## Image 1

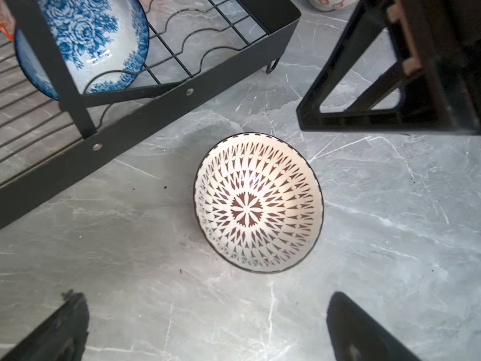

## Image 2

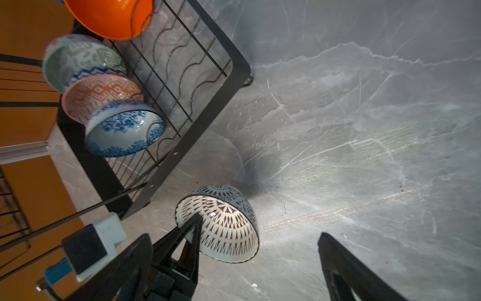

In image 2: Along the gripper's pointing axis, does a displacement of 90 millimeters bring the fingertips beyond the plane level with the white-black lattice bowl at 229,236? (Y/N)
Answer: N
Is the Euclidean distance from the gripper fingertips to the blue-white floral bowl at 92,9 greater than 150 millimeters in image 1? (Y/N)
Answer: Y
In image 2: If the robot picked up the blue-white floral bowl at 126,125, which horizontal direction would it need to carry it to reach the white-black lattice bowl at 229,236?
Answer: right
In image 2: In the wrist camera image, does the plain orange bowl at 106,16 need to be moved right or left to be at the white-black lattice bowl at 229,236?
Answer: right
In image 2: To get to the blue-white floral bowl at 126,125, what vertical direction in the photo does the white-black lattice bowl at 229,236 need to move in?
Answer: up
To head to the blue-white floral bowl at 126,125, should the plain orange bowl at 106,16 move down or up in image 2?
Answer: down
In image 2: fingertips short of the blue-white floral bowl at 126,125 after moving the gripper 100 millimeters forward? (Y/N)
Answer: Y
